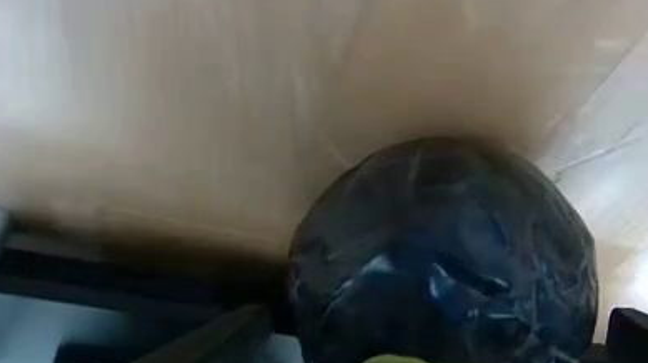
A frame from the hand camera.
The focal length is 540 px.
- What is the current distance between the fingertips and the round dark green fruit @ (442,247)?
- The round dark green fruit @ (442,247) sits 29 mm from the gripper's fingertips.
